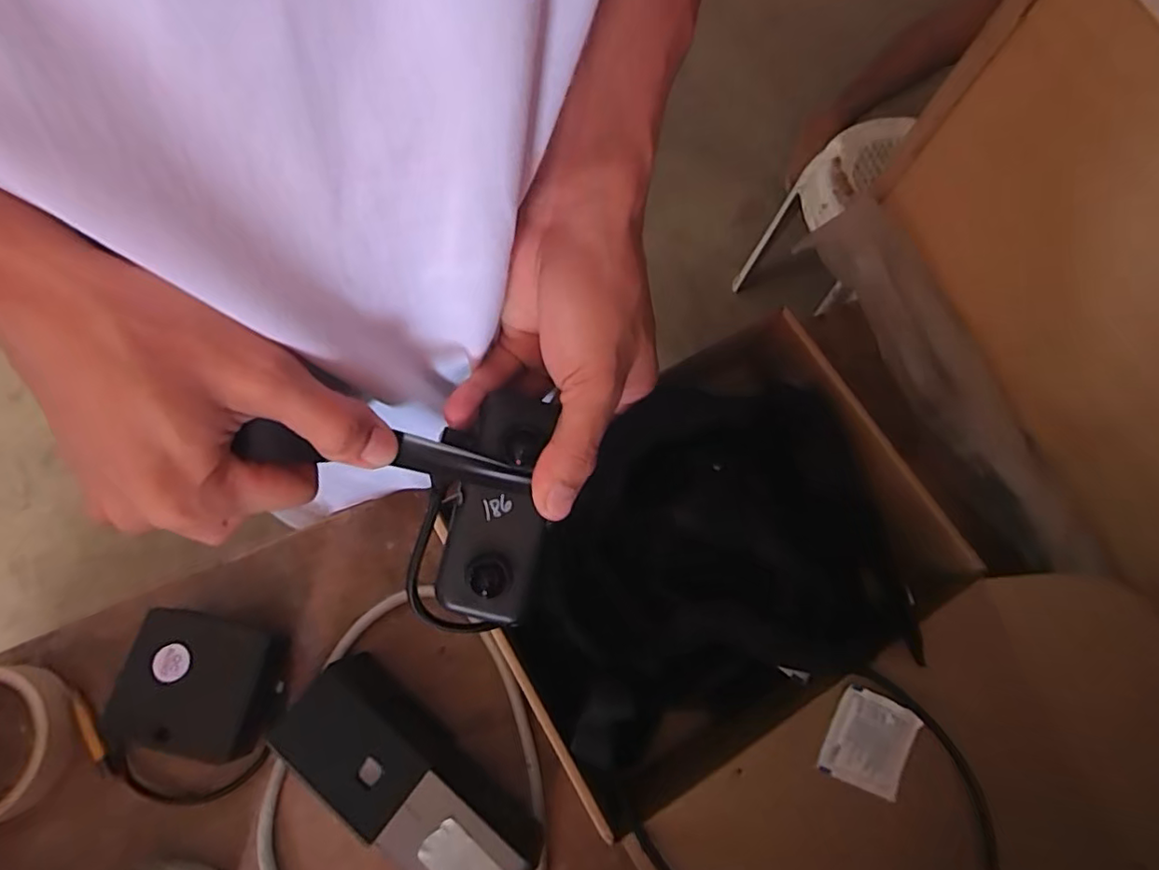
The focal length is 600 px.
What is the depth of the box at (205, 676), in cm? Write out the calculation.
Opposite edges: (106, 701), (280, 701)
True size: about 10.5 cm
Size in pixels = 280 - 106 = 174 px
Depth = focal length * true size / size in pixels = 600 * 10.5 / 174 = 36.2 cm
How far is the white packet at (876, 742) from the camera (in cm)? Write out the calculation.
Opposite edges: (890, 698), (853, 787)
True size: about 5.3 cm
Size in pixels = sqrt((890 - 853)^2 + (787 - 698)^2) = 96 px
Depth = focal length * true size / size in pixels = 600 * 5.3 / 96 = 33.1 cm
